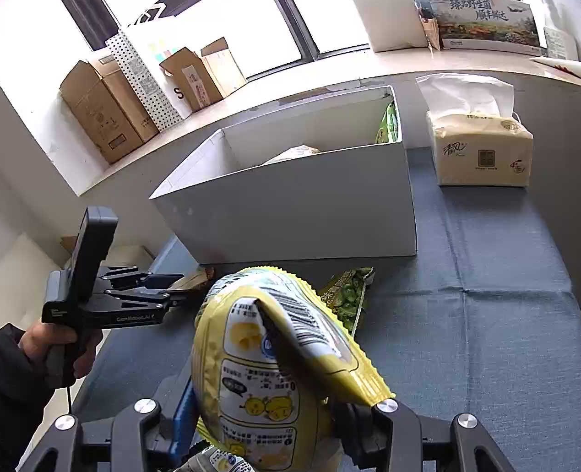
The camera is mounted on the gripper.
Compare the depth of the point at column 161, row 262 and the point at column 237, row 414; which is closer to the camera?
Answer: the point at column 237, row 414
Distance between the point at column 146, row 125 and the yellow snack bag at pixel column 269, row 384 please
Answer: 94.6 centimetres
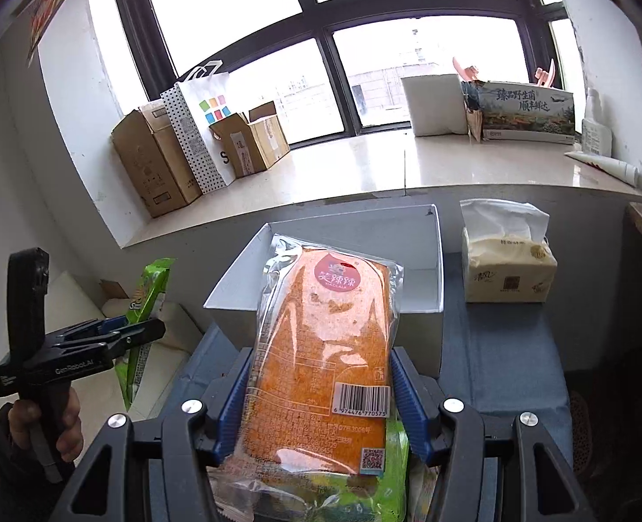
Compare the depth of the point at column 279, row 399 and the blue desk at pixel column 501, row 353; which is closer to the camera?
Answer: the point at column 279, row 399
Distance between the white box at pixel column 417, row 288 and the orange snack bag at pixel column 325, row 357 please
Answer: 33.1 centimetres
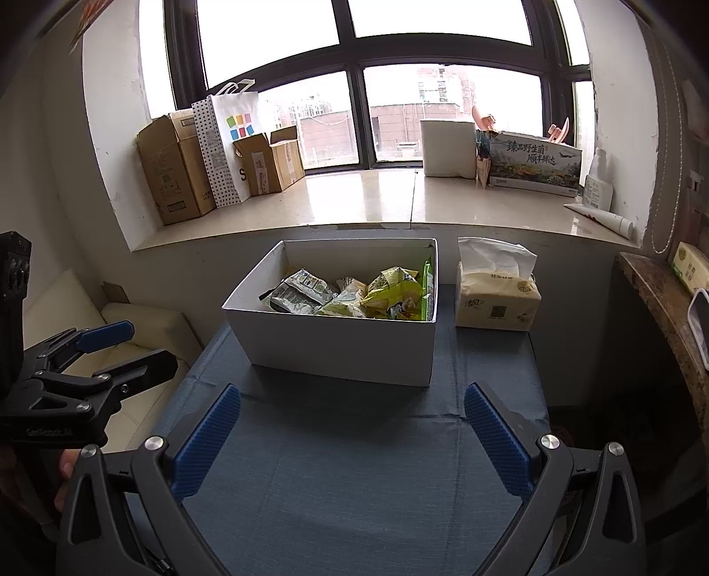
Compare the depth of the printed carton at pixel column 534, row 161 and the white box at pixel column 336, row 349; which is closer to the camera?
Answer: the white box
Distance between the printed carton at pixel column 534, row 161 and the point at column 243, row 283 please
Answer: 77.7 centimetres
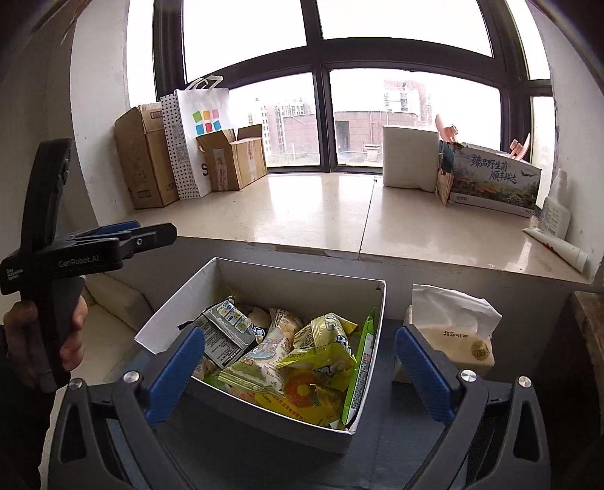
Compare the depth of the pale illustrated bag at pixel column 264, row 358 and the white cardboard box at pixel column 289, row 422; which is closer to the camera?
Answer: the white cardboard box
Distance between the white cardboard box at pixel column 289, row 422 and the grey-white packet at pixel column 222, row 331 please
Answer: 16.9 centimetres
